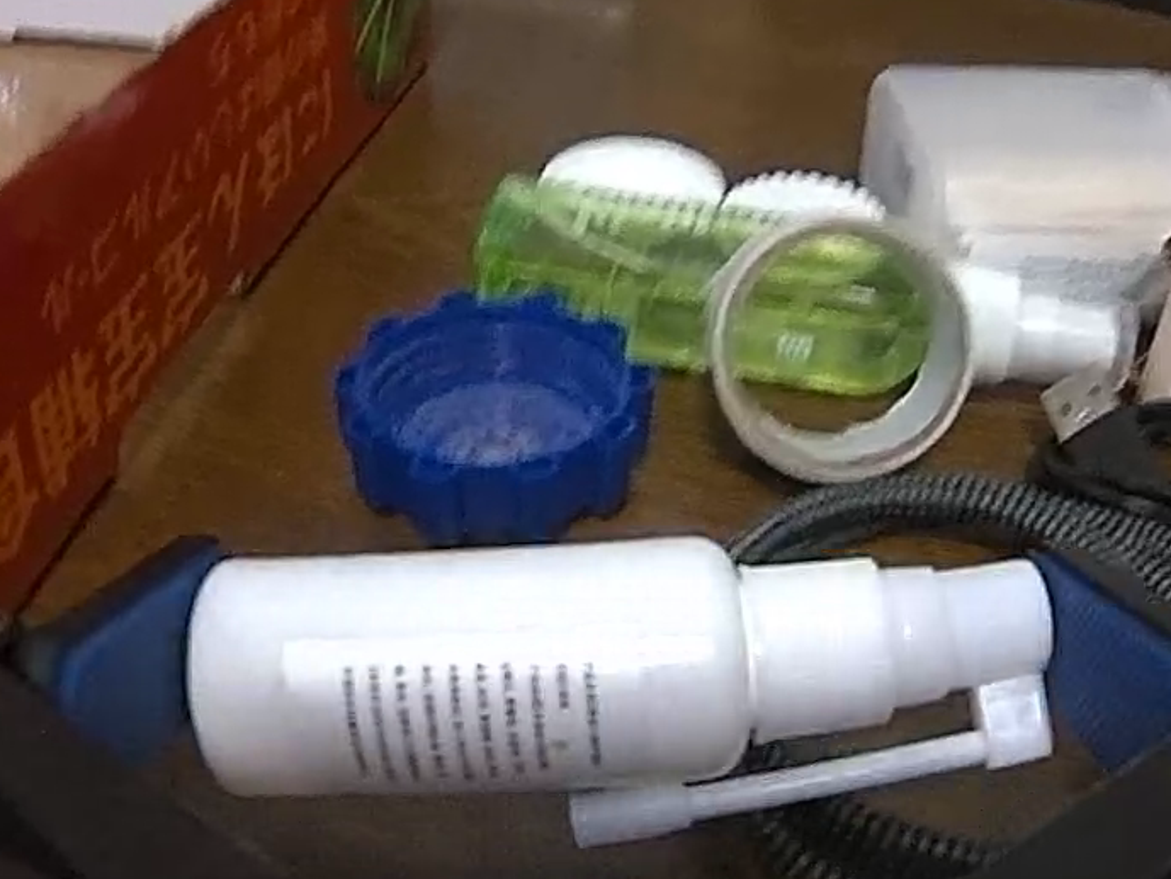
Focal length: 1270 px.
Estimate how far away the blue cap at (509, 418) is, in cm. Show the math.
Real size ≈ 5.2 cm
Edges: (335, 418), (650, 418)
Apparent size = 650 - 335 = 315 px
Depth = focal length · real size / apparent size = 1270 · 5.2 / 315 = 21.0 cm
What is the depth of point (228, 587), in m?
0.115
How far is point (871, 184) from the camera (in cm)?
30.0
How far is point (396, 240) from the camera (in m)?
0.289
